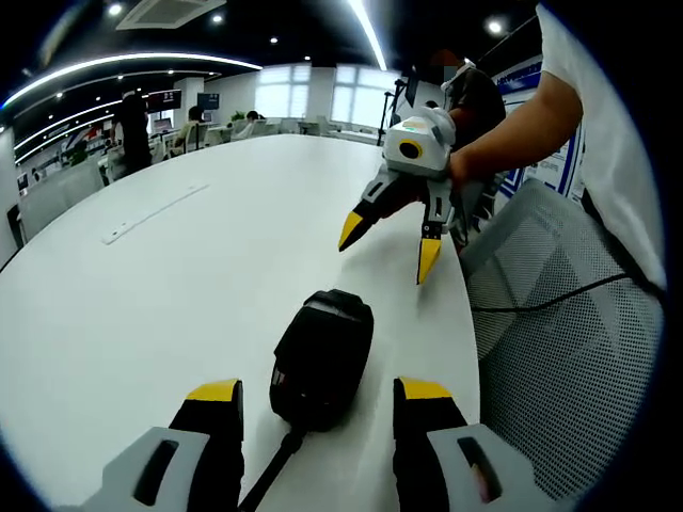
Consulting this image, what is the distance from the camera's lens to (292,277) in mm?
258

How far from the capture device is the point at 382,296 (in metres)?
0.25

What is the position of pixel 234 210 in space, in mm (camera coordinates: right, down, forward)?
(-175, -106, 377)

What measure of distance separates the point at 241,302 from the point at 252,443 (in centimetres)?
13.9

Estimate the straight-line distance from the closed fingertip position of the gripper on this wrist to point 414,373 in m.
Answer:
0.10

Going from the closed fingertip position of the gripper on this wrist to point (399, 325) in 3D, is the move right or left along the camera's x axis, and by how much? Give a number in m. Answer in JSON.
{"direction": "right", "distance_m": 0.068}

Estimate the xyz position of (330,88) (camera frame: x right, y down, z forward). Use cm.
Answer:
(1.5, -438.2, 417.8)

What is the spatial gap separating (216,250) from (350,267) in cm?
18.4

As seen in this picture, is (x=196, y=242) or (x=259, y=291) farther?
(x=196, y=242)

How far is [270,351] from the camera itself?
180 mm

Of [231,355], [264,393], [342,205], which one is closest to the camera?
[264,393]

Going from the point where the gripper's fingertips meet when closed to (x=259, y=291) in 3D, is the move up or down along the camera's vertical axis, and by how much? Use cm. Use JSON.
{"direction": "up", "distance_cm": 3.4}

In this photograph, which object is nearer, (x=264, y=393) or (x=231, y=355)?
(x=264, y=393)

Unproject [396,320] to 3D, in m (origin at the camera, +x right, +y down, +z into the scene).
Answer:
(0.070, 0.054, 0.224)

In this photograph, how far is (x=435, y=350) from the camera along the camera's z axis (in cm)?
19.6

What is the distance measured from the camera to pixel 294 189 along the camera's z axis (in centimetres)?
49.2

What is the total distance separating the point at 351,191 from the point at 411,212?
6.06 inches

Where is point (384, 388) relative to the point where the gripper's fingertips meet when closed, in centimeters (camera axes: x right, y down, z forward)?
(4.2, 4.1, 4.8)

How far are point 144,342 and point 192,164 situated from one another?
0.77 metres

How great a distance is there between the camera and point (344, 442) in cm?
12.6

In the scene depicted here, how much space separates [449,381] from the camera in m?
0.17

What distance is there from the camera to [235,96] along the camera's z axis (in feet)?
14.36

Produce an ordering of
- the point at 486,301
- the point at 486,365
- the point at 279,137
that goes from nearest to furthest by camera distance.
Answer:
the point at 486,365, the point at 486,301, the point at 279,137

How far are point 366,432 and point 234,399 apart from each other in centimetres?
10.7

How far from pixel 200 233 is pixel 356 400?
0.32 metres

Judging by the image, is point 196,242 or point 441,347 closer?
point 441,347

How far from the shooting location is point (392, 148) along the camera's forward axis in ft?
0.74
